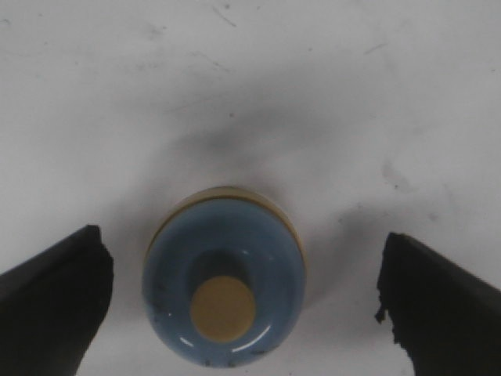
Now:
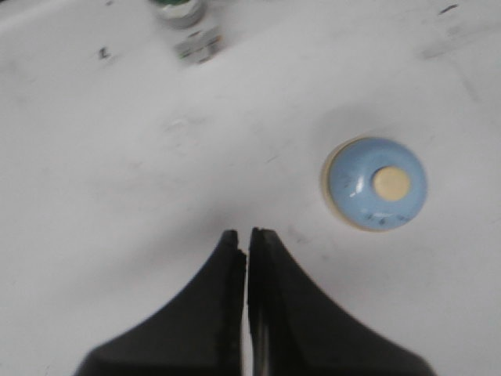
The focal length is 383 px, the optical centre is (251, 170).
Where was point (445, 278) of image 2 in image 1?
out of view
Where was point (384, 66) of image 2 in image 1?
out of view
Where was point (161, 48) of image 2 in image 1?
out of view
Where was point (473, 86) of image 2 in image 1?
out of view
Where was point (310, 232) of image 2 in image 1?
[421, 176]
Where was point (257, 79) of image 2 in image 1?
out of view
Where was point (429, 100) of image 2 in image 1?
out of view
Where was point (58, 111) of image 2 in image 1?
out of view
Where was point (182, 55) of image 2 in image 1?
out of view
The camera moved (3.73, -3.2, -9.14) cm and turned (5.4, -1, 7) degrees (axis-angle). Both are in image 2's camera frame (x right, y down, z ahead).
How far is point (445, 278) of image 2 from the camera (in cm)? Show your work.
Same point in image 1: out of view, so can't triangulate
Estimated depth: about 25.8 cm
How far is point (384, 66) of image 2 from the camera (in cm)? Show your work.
Same point in image 1: out of view, so can't triangulate
Estimated depth: about 26.4 cm
